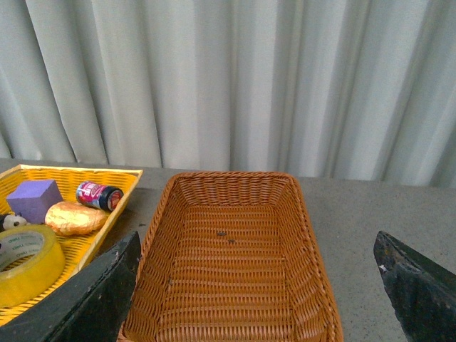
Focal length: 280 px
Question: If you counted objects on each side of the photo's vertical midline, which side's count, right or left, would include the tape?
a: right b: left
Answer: b

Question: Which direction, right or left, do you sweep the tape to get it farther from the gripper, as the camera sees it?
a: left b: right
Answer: a

